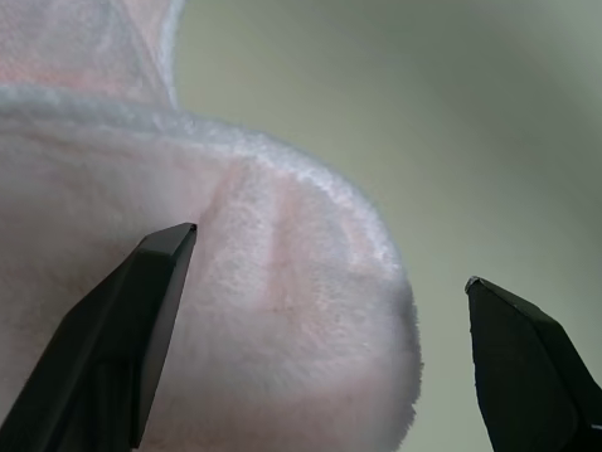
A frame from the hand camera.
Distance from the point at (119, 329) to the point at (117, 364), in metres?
0.007 m
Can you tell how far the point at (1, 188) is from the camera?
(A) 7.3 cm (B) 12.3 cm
B
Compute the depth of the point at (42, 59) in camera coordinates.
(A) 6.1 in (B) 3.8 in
A
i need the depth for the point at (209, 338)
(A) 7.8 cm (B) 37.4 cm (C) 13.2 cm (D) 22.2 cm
C
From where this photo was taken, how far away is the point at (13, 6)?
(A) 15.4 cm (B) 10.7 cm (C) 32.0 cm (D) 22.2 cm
A
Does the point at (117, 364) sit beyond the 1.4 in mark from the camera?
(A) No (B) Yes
B
